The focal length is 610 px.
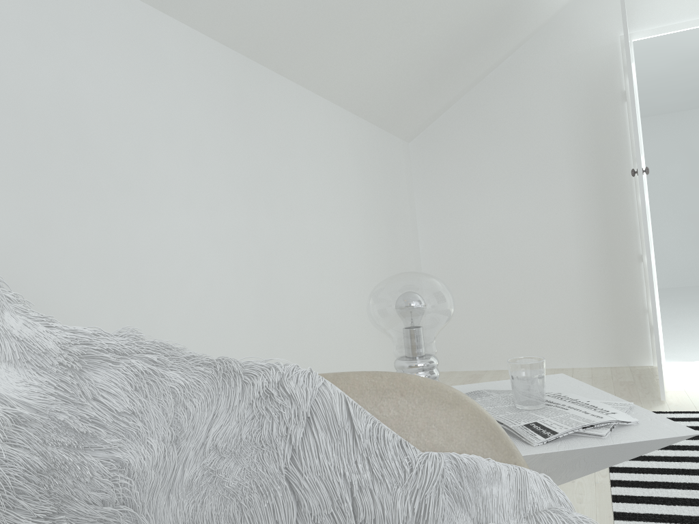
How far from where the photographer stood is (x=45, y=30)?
4.55ft

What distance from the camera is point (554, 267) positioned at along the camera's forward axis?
3.95m

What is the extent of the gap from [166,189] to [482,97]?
288 centimetres

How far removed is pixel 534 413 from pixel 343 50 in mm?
2006

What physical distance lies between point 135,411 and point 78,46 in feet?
3.71

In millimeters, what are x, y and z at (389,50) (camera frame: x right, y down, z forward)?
(190, -1011, 2886)

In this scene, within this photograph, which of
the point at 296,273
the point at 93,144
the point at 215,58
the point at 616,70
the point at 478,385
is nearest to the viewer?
the point at 478,385

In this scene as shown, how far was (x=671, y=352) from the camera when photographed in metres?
4.11

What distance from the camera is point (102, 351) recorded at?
0.71 metres

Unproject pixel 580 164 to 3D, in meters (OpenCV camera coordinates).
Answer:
(1.48, -0.62, 3.87)

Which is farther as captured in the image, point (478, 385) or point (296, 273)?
point (296, 273)

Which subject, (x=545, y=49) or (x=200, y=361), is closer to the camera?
(x=200, y=361)

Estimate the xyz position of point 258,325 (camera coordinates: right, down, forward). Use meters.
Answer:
(-0.32, 0.23, 2.14)

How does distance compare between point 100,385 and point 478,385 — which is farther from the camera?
point 478,385

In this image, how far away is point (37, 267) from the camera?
4.29ft

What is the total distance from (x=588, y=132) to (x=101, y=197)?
3239 millimetres

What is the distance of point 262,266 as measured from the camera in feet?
7.23

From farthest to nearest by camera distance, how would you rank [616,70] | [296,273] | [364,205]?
[616,70] → [364,205] → [296,273]

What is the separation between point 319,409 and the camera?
76 cm

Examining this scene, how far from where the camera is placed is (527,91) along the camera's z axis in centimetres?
397

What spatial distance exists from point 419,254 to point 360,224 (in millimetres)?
1146

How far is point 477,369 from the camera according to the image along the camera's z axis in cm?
416

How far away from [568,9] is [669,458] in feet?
9.39
